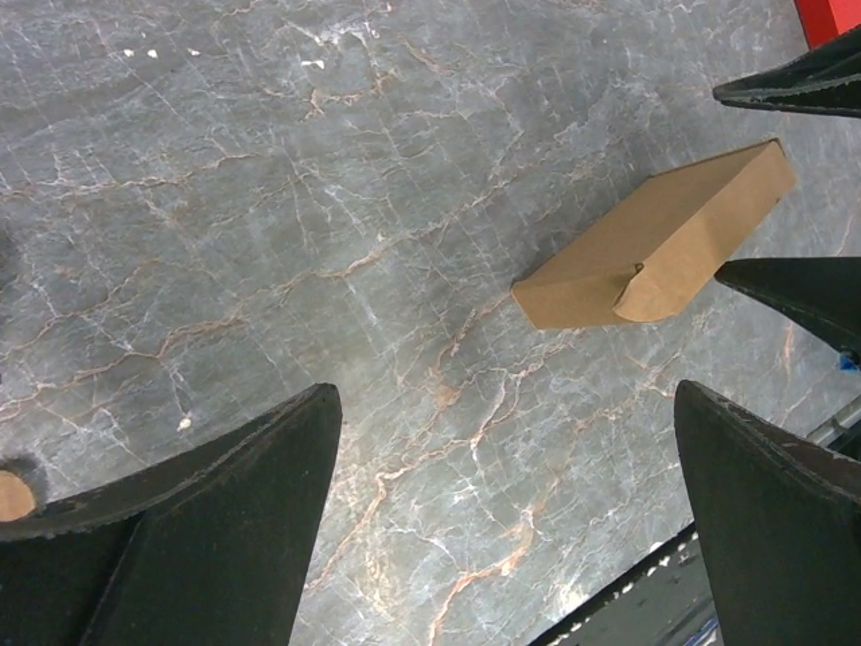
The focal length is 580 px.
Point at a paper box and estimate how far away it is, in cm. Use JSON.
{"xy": [627, 275], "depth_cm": 23.1}
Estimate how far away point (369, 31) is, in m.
0.25
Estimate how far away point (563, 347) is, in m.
0.31
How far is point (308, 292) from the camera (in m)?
0.23
